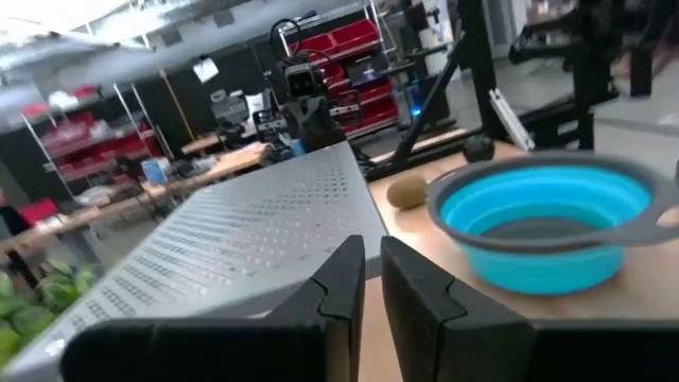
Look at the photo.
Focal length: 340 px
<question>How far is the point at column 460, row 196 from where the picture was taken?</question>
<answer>41.5 cm</answer>
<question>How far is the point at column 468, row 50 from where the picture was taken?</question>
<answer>69.6 cm</answer>
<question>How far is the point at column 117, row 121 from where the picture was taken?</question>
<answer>444.1 cm</answer>
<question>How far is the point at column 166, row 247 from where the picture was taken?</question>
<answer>30.0 cm</answer>
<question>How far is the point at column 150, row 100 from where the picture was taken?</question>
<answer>448.5 cm</answer>
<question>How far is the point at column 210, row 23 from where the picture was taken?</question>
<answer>441.5 cm</answer>
